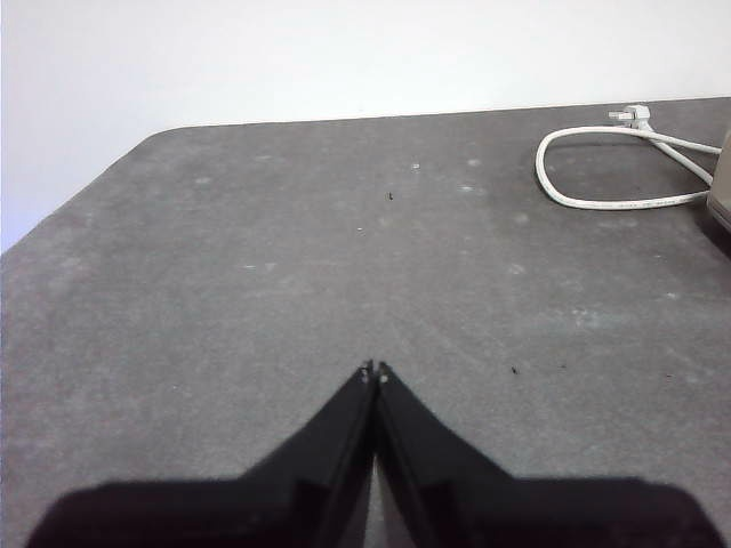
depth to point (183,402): 297 mm
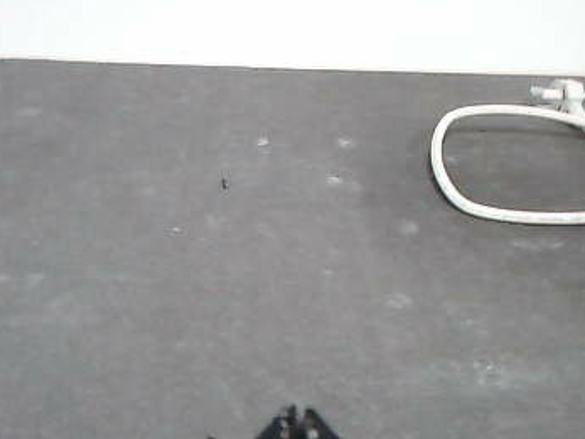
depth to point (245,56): 768 mm
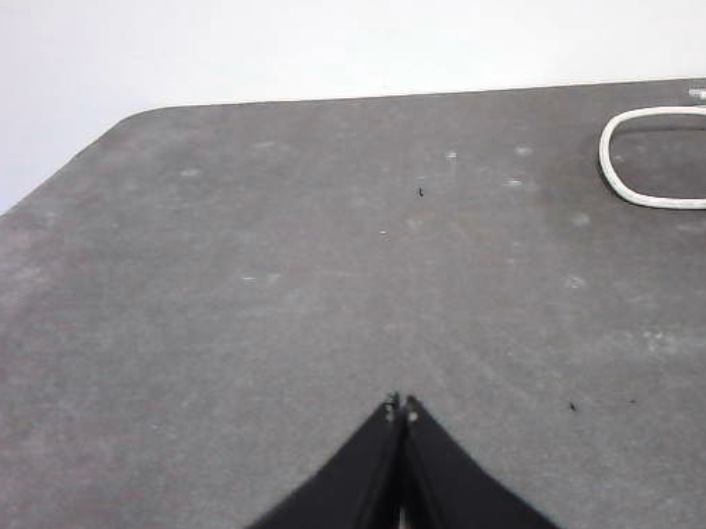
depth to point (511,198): 487 mm
